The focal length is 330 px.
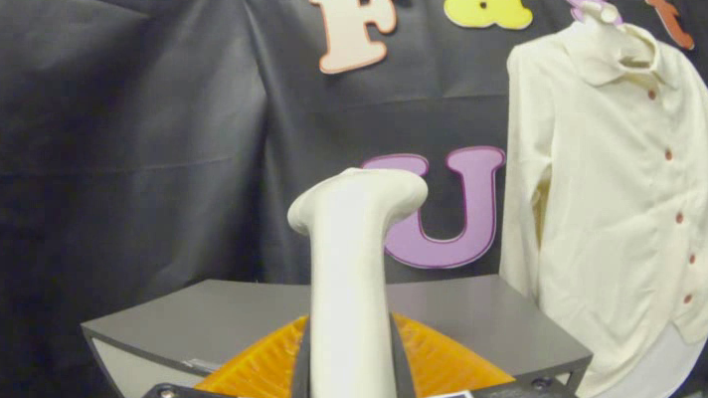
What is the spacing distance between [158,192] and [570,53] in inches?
27.76

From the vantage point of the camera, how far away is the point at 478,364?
0.094 meters

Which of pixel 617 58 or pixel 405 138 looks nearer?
pixel 617 58

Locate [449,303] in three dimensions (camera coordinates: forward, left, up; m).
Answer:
(0.374, -0.118, -0.151)

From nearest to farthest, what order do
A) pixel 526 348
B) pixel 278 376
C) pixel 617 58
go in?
pixel 278 376, pixel 526 348, pixel 617 58

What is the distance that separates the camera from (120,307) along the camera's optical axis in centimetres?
42.1

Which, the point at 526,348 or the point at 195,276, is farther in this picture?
the point at 195,276

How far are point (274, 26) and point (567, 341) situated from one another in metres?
0.951

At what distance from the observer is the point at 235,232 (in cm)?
60.7

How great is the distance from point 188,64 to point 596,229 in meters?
0.792

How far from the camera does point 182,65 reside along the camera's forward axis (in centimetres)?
57.1

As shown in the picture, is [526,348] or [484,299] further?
[484,299]

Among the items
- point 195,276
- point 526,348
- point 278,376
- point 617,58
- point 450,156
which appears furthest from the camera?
point 450,156

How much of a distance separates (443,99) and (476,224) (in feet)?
1.029

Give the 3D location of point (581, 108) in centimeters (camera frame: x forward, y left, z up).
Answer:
(32.0, -28.4, 12.4)

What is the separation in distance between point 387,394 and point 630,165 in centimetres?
41.1

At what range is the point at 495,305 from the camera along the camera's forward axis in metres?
0.340

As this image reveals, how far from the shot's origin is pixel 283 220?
2.275 feet

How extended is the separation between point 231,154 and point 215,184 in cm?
8.0

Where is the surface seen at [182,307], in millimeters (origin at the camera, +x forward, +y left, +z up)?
(367, 226, -168)

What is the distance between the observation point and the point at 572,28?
0.337 m

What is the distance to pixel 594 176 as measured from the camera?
308 millimetres

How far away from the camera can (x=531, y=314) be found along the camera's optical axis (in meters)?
0.290
